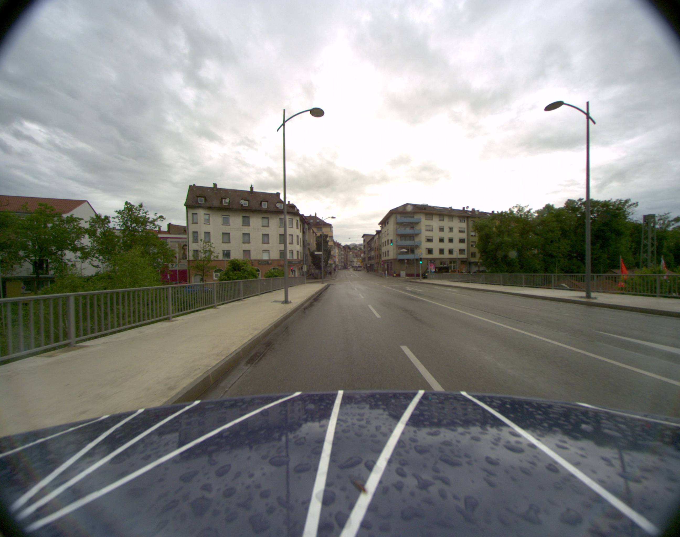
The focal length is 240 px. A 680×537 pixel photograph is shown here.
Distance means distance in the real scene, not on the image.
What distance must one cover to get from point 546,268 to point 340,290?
48.3 m

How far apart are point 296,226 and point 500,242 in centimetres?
3761

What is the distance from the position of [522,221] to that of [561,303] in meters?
41.9

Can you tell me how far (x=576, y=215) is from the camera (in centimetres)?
4989

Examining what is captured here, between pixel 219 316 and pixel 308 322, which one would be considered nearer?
pixel 308 322

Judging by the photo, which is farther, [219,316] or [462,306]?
[462,306]

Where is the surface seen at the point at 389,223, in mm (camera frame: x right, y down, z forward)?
(13060, -12793, 64532)

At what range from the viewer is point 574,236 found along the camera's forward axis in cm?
5138

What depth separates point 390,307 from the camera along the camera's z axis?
1371 centimetres

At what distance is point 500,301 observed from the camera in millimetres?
15436

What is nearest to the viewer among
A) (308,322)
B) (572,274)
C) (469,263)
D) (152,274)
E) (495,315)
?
(308,322)

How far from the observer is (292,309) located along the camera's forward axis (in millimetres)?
9960

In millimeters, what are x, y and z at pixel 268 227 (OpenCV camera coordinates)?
(-13801, -8278, 45429)

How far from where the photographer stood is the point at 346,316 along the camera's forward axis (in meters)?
11.4

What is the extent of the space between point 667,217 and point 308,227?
314 ft

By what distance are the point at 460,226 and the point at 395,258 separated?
2150cm

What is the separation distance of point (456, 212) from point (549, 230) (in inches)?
989

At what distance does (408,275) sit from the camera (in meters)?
59.8

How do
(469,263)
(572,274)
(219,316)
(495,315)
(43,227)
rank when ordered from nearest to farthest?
(219,316), (495,315), (43,227), (572,274), (469,263)

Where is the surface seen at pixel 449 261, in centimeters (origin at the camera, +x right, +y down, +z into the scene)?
(2862, -247, 6319)

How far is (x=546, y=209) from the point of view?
5186 centimetres

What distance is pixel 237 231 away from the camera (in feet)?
142
